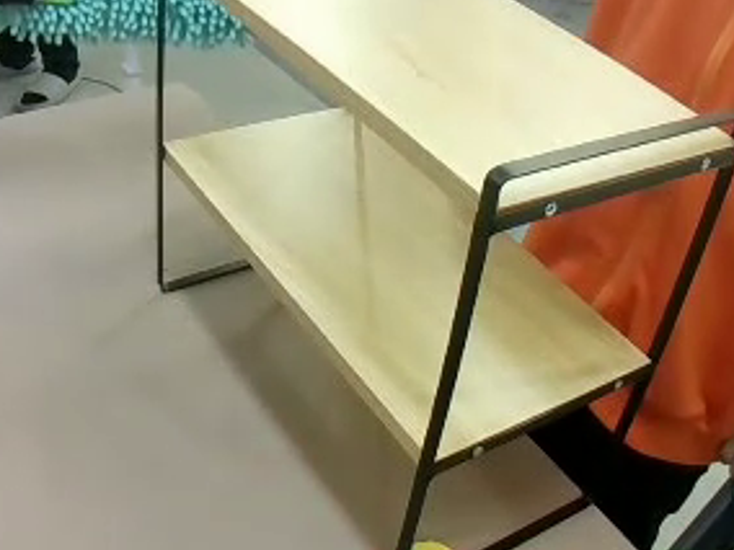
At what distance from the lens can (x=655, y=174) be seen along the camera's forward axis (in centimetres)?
50.0

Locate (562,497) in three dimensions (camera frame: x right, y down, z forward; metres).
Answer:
(0.161, 0.181, 0.740)

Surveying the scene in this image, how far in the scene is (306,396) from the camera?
802 mm

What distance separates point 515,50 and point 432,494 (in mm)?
351

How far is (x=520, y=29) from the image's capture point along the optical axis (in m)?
0.62

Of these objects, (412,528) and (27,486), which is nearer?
(412,528)

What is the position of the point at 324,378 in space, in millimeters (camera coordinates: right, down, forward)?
(-37, 91, 820)

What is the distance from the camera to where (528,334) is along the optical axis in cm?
64.8

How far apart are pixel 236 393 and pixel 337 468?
0.377 feet

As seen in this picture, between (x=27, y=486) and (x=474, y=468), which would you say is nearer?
(x=27, y=486)

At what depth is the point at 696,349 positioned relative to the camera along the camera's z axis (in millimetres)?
767

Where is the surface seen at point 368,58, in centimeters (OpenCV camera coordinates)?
(0.1, -13.0, 55.2)

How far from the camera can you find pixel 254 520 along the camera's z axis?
0.69m

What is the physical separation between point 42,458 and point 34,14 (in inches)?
17.08

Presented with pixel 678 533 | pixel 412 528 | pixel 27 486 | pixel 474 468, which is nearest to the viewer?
pixel 412 528

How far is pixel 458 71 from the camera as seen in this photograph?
0.55m

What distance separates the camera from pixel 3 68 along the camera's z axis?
2.88 meters

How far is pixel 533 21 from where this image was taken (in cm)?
63.7

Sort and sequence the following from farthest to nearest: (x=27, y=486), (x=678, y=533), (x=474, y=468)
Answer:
1. (x=678, y=533)
2. (x=474, y=468)
3. (x=27, y=486)

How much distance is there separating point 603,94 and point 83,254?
56.8cm

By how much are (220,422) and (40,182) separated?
41.3cm

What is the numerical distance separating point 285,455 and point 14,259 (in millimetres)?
364
